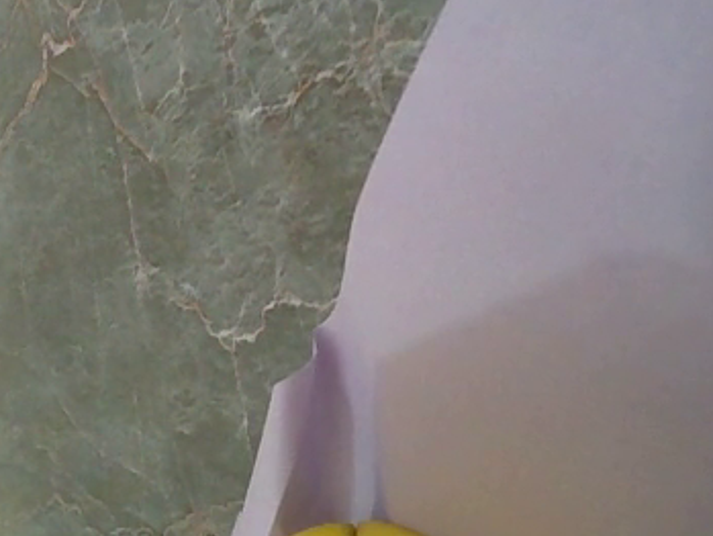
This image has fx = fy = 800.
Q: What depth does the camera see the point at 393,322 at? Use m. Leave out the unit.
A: 0.088
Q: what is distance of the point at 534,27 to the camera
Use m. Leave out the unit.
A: 0.073
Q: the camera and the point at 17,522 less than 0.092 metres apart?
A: Nope
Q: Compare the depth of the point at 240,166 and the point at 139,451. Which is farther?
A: point at 139,451
